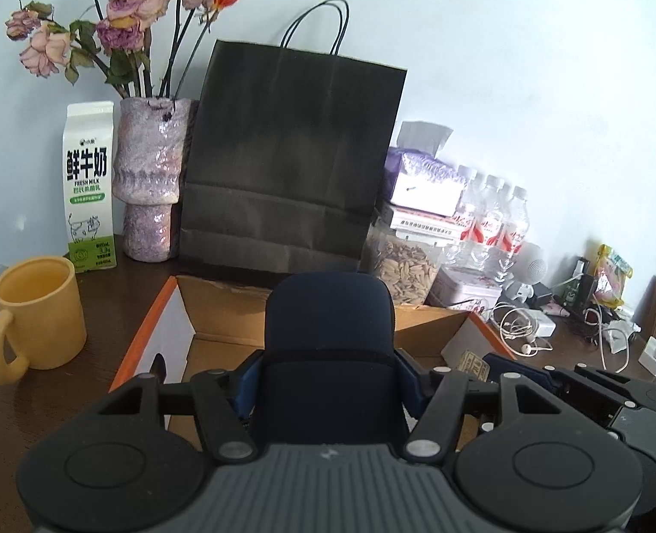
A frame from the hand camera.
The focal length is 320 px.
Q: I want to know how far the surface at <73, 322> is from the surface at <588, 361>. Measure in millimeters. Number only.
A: 752
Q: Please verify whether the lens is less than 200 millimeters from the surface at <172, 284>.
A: no
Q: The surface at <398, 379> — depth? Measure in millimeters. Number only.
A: 124
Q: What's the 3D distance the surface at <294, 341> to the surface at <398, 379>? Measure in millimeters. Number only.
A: 47
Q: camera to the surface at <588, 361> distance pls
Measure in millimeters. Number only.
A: 422
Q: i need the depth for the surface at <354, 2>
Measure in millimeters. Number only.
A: 379
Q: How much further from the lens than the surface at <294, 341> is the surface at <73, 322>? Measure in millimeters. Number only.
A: 94
